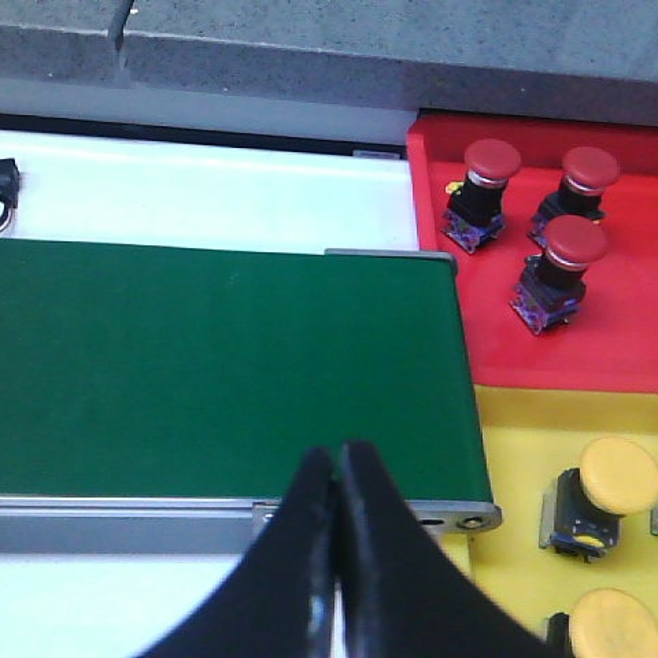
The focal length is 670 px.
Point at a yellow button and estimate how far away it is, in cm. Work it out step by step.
Position in the image: (620, 473)
Edges: (610, 435), (629, 513)
Apparent size = √((629 − 610)² + (513 − 435)²) = 80 px
Real size ≈ 3.6 cm
Distance = focal length × real size ÷ apparent size = 670 × 3.6 ÷ 80 = 30.1 cm
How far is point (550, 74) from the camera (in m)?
0.485
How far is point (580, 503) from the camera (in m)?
0.336
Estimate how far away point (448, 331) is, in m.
0.366
